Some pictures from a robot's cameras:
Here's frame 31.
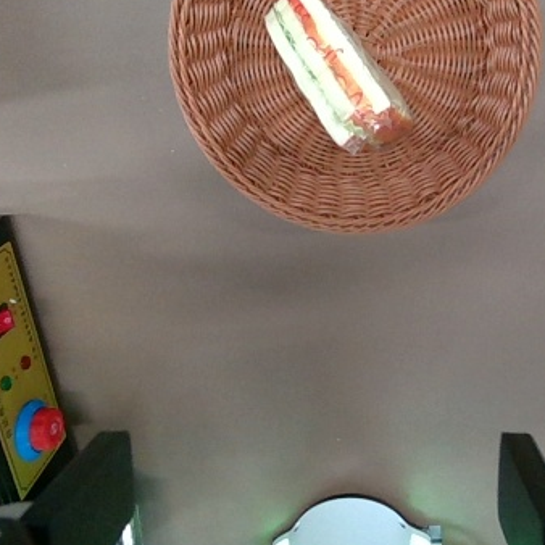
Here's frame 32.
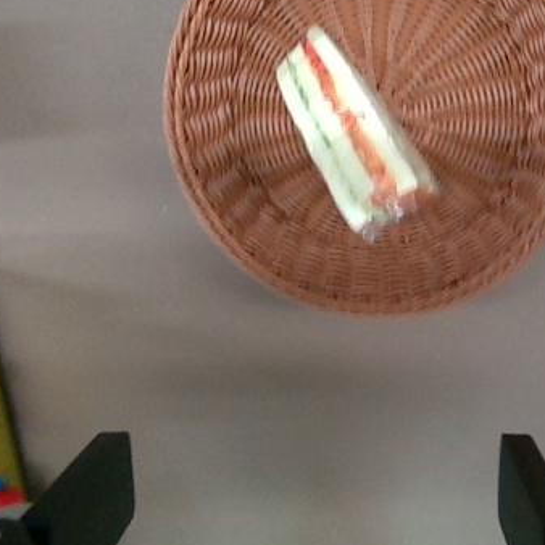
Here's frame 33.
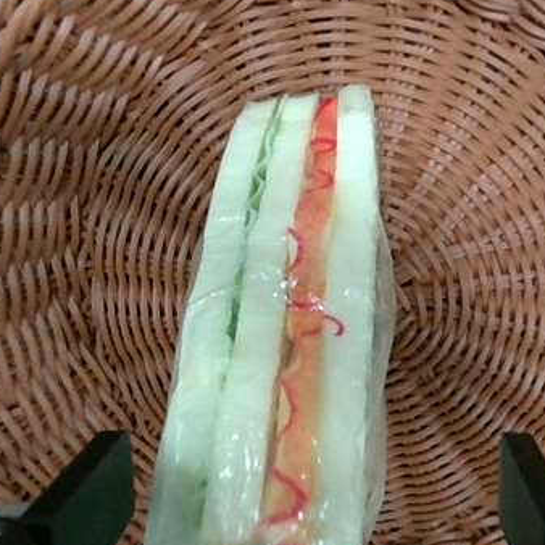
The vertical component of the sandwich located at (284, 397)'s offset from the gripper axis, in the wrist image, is 17 mm up.
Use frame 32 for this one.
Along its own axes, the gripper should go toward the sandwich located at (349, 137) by 2 mm to the right and 78 mm up.
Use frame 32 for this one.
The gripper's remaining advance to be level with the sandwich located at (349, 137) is 240 mm.
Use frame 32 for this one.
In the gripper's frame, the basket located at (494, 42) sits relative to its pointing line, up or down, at 145 mm up.
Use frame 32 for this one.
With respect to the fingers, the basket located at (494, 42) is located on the right.
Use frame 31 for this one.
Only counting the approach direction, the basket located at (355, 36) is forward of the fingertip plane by 356 mm.
